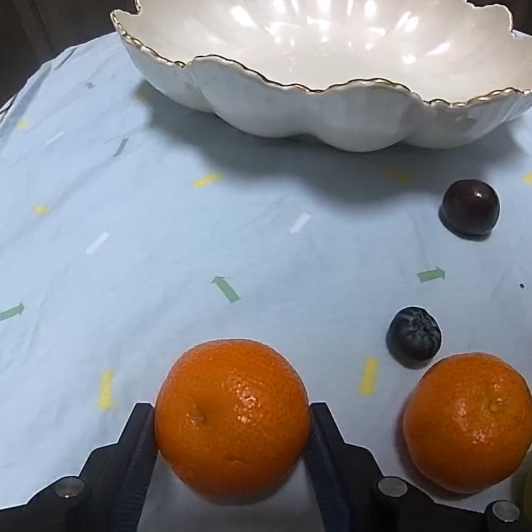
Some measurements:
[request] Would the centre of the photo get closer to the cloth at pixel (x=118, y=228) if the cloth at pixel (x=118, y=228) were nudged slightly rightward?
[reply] yes
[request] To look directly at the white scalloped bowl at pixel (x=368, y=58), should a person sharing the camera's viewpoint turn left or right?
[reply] right
